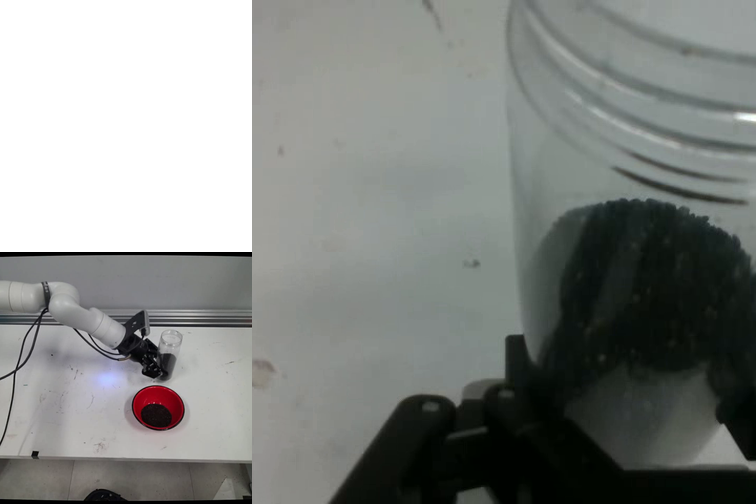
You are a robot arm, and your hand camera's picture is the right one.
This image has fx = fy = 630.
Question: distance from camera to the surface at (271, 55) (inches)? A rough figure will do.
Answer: about 15 inches

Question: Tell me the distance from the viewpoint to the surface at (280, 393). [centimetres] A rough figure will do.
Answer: about 27 centimetres

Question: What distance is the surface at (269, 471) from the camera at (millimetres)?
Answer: about 252 millimetres

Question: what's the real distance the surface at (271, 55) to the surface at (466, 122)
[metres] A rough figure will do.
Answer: about 0.13 metres

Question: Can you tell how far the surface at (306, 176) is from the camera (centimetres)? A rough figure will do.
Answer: about 33 centimetres

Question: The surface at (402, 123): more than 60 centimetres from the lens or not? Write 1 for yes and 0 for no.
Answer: 0

